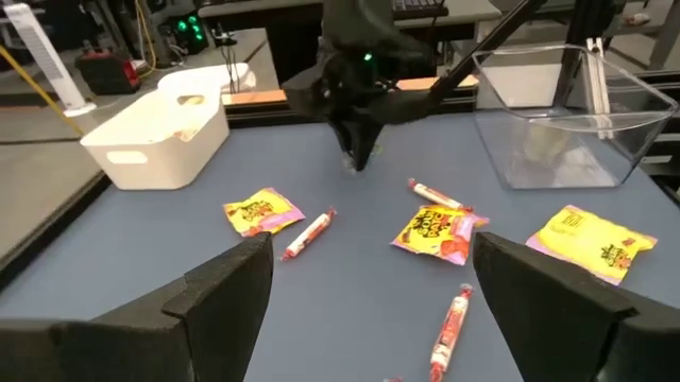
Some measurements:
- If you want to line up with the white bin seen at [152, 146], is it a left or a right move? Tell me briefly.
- Left!
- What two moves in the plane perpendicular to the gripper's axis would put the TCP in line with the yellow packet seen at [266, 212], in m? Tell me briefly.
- Go 0.102 metres left and 0.105 metres down.
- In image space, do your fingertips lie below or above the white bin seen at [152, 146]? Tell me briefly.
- The fingertips appear below the white bin seen at [152, 146] in the image.
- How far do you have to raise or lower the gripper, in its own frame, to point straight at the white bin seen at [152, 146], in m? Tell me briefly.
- Shift 0.038 metres down.
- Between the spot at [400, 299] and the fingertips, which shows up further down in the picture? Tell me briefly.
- The spot at [400, 299] is further down in the picture.
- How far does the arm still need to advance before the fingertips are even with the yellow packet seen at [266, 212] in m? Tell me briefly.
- 0.281 metres from the fingertips.
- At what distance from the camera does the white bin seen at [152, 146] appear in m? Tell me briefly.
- 0.444 metres, roughly.
